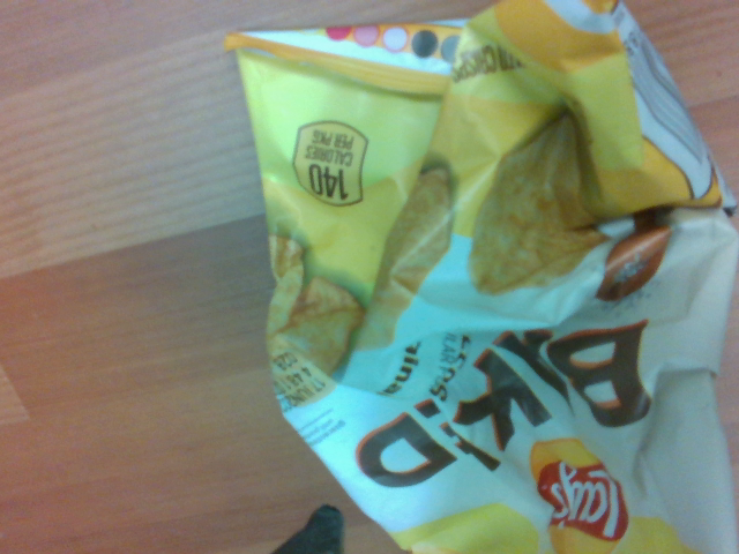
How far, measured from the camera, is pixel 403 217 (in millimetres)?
126

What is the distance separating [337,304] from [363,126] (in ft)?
0.129

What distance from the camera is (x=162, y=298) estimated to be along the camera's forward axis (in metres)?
0.188

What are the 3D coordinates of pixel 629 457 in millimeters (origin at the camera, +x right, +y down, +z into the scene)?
(44, 32, 120)

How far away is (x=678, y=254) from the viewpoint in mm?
123

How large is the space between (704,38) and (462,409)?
0.311 feet

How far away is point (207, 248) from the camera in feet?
0.594

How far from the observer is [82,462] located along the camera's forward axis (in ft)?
0.691

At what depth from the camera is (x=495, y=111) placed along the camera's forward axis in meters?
0.120

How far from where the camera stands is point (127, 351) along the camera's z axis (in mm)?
195

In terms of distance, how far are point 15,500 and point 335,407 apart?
4.89 inches

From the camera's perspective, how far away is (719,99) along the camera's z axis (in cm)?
15.6

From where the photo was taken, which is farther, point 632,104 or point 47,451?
point 47,451

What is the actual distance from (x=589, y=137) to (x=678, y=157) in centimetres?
1.6

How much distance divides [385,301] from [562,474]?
6.8 centimetres

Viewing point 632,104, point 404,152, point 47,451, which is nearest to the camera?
point 632,104

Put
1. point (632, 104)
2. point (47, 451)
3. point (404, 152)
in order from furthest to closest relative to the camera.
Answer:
point (47, 451)
point (404, 152)
point (632, 104)

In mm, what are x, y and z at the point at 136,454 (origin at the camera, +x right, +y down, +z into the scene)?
(-69, 54, 208)

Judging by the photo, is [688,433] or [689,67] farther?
[689,67]

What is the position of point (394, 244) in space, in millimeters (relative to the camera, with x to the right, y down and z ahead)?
(4, -5, 124)

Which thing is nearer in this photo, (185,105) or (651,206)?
(651,206)

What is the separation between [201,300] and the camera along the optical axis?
18.7cm

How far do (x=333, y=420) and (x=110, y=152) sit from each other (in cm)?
8.5
